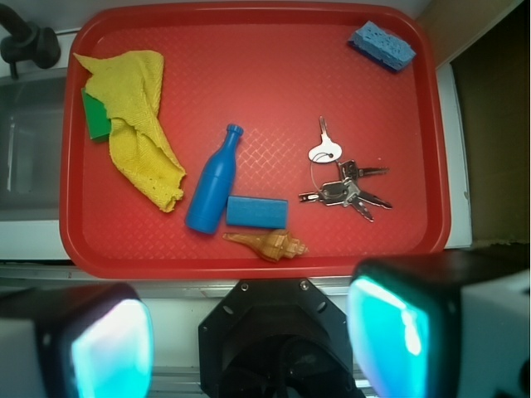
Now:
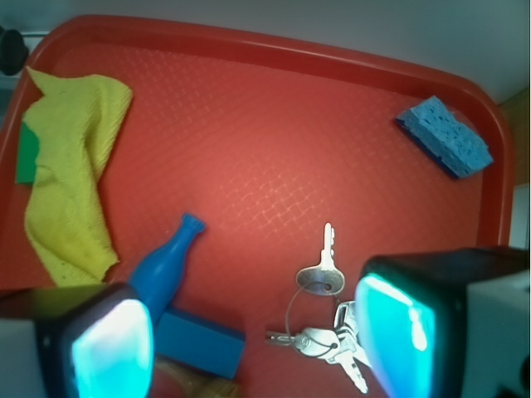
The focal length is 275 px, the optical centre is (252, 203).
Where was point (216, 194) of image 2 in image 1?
[241, 114]
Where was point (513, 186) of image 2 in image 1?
[434, 68]
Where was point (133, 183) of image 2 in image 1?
[181, 120]
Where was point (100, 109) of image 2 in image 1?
[144, 73]
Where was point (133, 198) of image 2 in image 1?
[184, 130]
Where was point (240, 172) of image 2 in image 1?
[254, 96]
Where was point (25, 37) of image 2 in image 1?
[58, 35]
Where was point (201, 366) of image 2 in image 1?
[263, 223]
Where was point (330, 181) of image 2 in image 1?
[315, 90]
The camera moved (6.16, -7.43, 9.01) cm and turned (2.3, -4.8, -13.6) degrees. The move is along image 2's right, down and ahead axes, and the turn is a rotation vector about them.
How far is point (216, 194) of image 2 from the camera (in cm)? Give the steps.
Match in image 1: (241, 114)
Lens distortion: small
With the camera's turn undone = (241, 114) rotated by (-2.3, 4.8, 13.6) degrees = (284, 128)
Parallax in x = 284 − 216 = 68 px
Pixels from centre = 284 − 252 = 32 px
Depth = (focal length × move right − pixels from centre × move ahead) ÷ parallax = (275 × 6.16 − 32 × 9.01) ÷ 68 = (1694 − 288.32) ÷ 68 = 1405.68 ÷ 68 = 20.7 cm
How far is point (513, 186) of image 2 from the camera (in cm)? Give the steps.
Match in image 1: (434, 68)
Lens distortion: too large to triangulate
Estimated depth ≈ 18.9 cm
